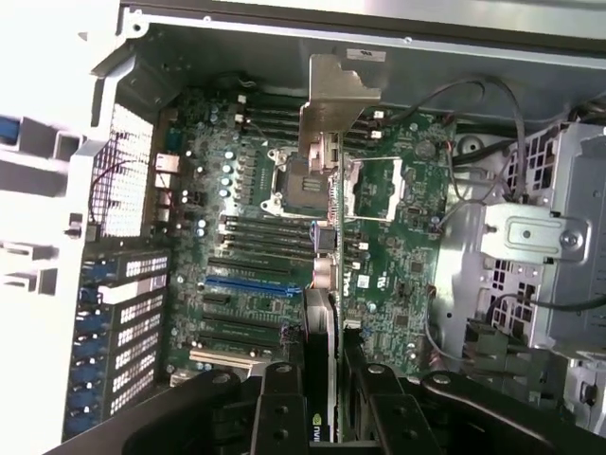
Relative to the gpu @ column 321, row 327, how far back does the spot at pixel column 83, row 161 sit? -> 118 mm.
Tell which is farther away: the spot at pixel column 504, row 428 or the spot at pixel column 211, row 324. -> My answer is the spot at pixel column 211, row 324.
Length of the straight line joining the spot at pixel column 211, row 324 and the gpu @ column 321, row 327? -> Around 292 mm, point to point.
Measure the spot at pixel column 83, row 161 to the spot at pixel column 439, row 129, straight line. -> Roughly 332 mm.
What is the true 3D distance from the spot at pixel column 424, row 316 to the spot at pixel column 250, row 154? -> Close to 251 mm.
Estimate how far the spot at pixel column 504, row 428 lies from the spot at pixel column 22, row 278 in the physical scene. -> It comes to 488 mm.
